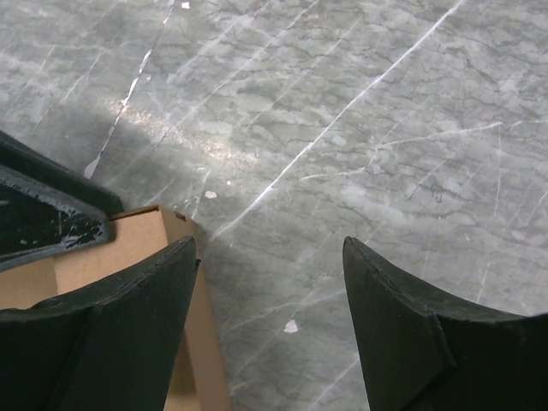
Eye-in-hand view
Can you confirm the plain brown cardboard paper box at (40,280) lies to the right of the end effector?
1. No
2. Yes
1. No

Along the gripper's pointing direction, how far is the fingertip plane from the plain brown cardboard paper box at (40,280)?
2.2 centimetres

